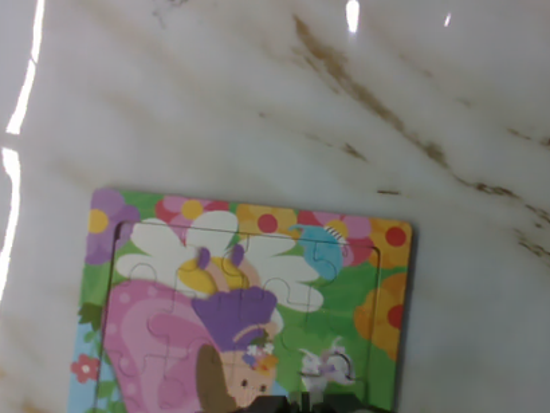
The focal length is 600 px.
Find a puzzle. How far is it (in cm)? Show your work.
Pixel: (242, 295)
Opposite edges: (78, 334), (394, 368)
Size in the image = √((394 − 78)² + (368 − 334)²) = 318 px
Actual size ≈ 14.5 cm
Depth = focal length × actual size ÷ size in the image = 600 × 14.5 ÷ 318 = 27.4 cm
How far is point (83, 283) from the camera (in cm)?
27.8
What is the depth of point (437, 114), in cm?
27.2
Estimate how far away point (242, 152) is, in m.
0.276
